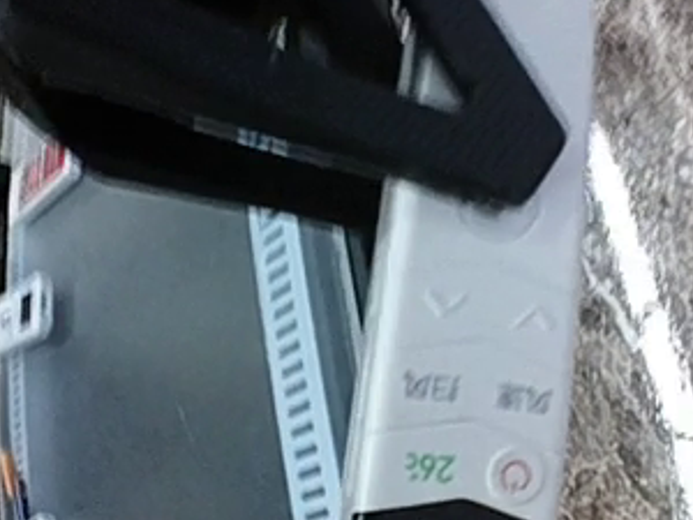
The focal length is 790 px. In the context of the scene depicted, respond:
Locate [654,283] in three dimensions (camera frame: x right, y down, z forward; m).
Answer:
(0.114, 0.009, 0.279)

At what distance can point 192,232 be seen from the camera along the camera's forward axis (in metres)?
0.498

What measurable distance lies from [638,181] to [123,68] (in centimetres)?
24.1

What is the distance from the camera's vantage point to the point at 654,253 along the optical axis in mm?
281

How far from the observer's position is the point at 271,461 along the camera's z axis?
1.342 feet

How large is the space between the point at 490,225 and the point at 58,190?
1.987ft

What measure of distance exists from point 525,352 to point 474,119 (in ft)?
0.107

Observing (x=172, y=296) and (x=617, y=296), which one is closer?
(x=617, y=296)

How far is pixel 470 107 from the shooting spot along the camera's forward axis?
0.106 metres

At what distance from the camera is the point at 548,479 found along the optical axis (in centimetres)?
10.1

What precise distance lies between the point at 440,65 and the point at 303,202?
39 mm

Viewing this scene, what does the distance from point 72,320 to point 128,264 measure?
90 millimetres

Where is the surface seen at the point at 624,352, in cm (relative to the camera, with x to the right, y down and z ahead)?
(10.4, 3.5, 28.3)

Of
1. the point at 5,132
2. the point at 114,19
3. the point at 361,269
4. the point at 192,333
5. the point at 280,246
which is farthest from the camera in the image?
the point at 5,132

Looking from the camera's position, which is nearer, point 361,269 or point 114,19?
point 114,19

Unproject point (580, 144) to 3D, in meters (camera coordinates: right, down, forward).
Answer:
(0.035, -0.017, 0.113)

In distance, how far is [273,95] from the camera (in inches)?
3.90

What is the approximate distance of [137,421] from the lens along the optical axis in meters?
0.510

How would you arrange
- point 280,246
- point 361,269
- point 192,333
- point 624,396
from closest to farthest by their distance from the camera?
point 624,396 → point 361,269 → point 280,246 → point 192,333

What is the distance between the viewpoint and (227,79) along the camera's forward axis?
0.319ft

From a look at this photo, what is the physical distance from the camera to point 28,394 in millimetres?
647

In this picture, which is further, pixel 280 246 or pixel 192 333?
pixel 192 333

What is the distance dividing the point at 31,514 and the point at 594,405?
51.5 centimetres
